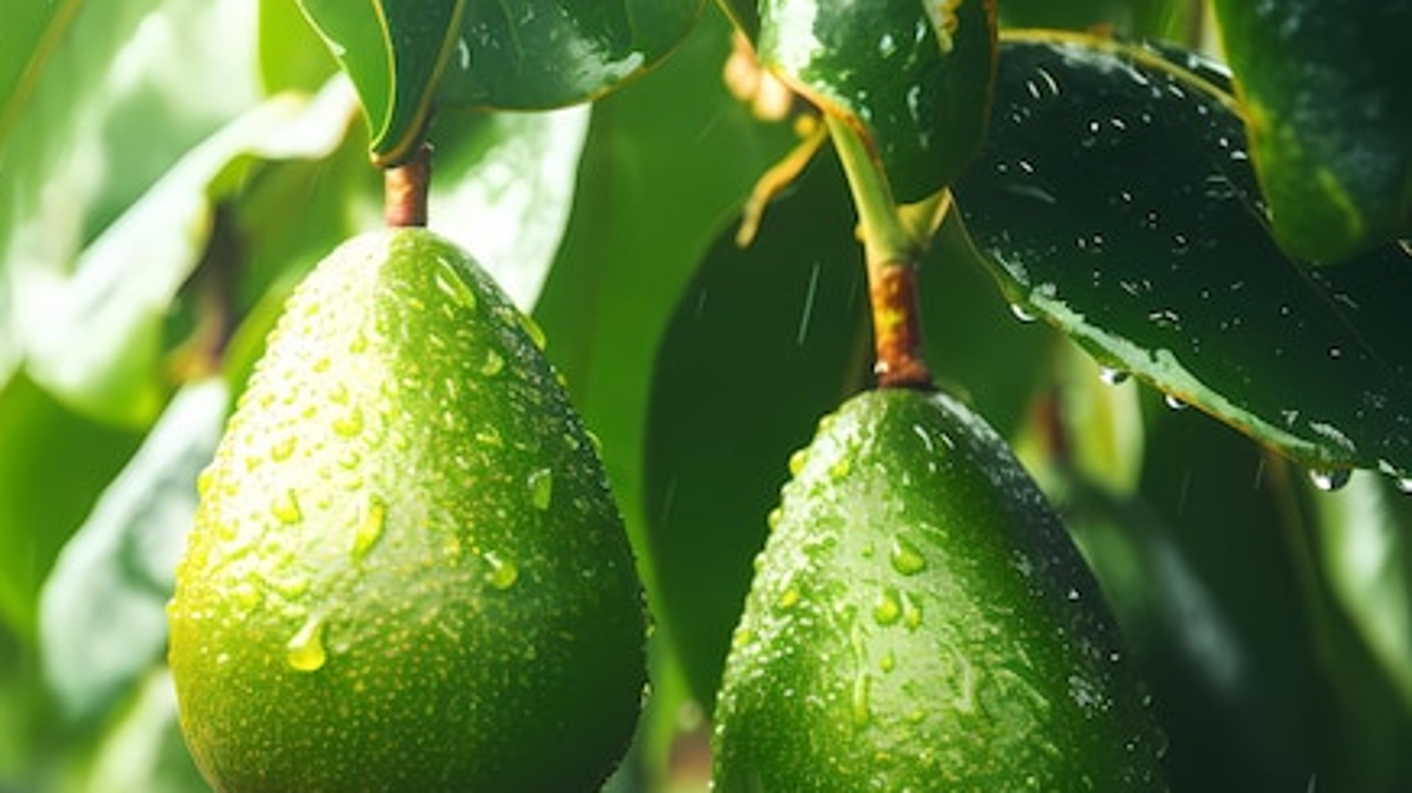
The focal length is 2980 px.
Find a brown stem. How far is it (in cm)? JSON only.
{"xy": [898, 325], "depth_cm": 49.8}
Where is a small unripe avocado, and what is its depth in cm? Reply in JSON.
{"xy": [409, 577], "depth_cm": 46.6}
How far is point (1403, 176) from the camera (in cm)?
41.9
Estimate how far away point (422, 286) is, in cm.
49.1
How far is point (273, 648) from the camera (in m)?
0.47
